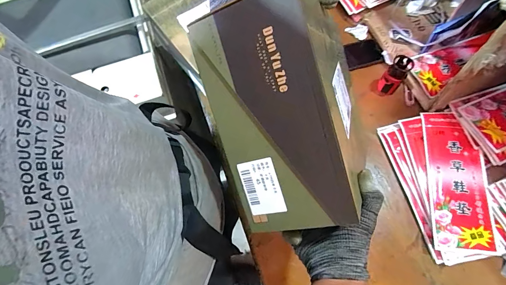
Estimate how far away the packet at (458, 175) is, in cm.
59.2
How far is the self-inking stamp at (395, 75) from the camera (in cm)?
66.7
